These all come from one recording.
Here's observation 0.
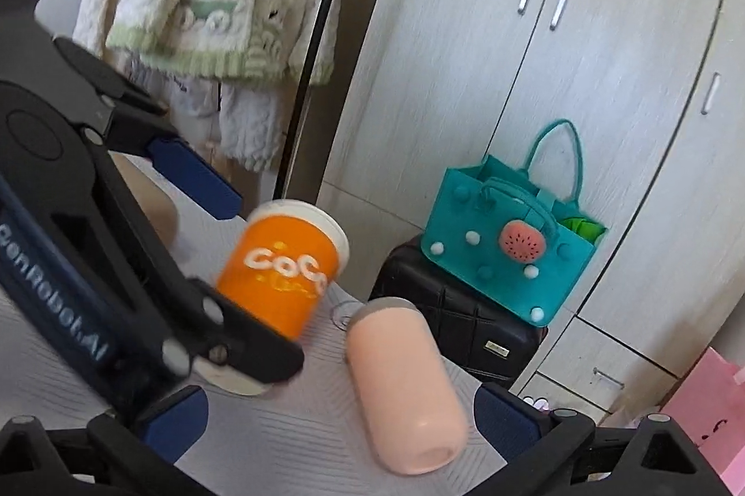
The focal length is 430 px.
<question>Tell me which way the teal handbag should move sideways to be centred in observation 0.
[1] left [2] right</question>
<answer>[1]</answer>
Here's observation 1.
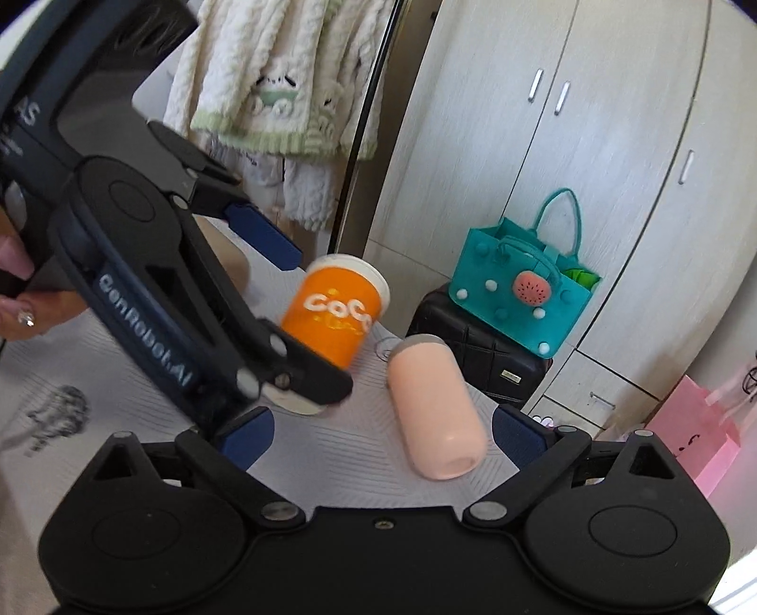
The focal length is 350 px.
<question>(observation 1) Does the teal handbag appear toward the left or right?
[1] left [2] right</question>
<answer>[2]</answer>
